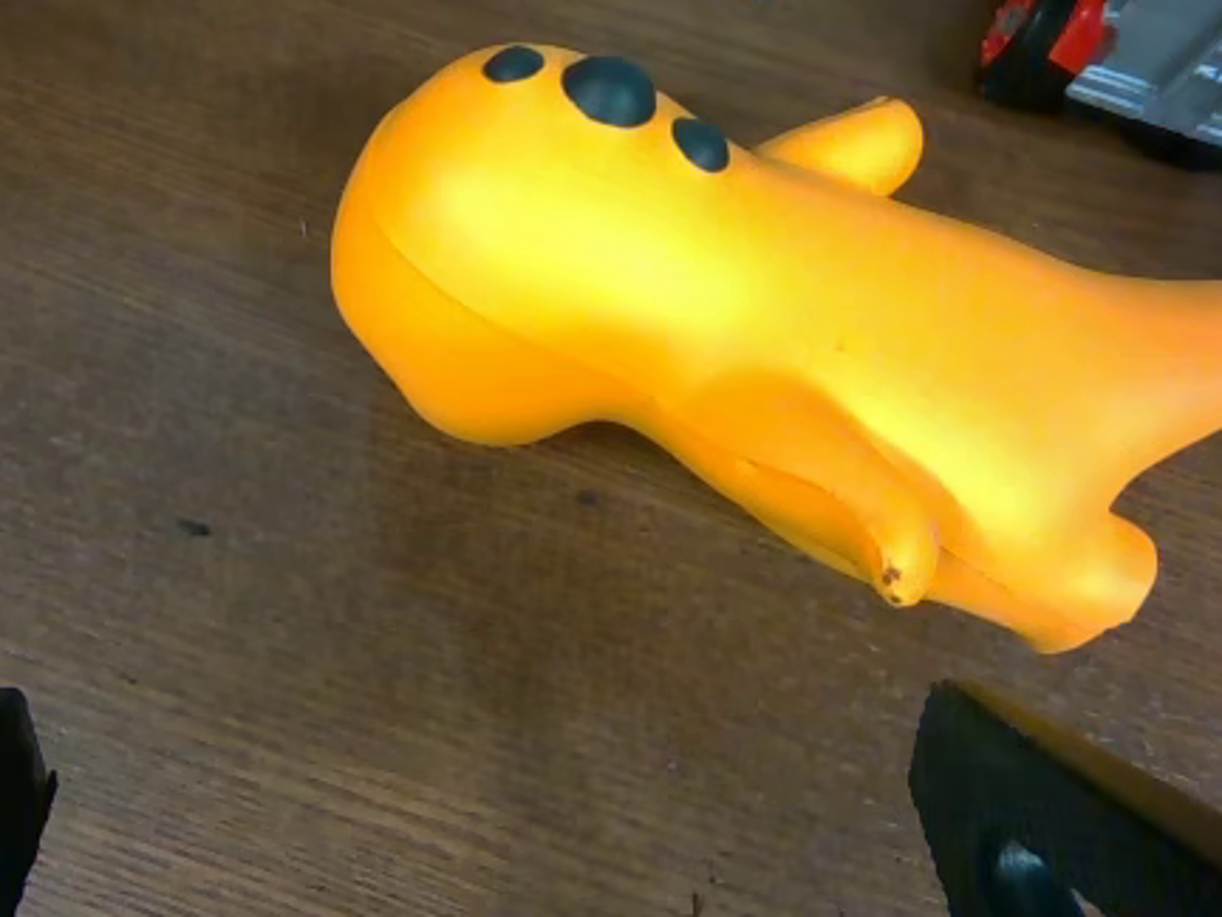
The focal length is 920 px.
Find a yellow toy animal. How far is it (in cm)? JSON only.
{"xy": [912, 383], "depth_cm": 12.8}
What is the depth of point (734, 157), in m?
0.135
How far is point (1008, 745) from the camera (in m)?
0.080
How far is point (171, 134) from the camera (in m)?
0.207
